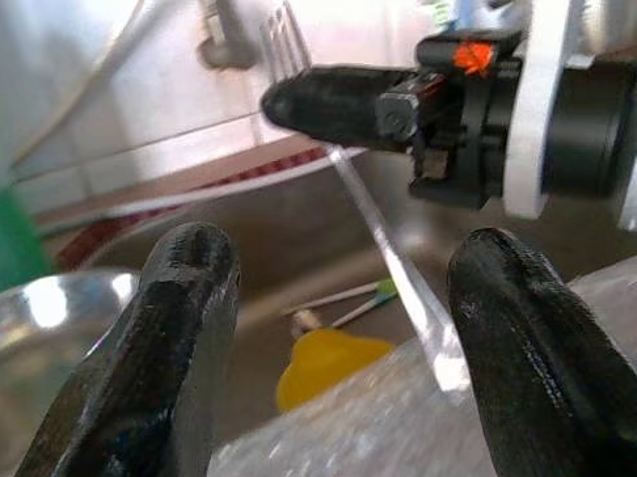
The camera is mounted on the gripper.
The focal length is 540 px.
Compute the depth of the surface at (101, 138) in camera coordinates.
20.0 in, roughly.
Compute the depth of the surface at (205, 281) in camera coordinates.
3.1 in, roughly.
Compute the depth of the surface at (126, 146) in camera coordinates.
20.5 in, roughly.
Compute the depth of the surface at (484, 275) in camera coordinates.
3.5 in, roughly.
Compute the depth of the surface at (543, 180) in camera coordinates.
6.8 in, roughly.
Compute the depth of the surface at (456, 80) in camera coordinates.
7.0 in, roughly.
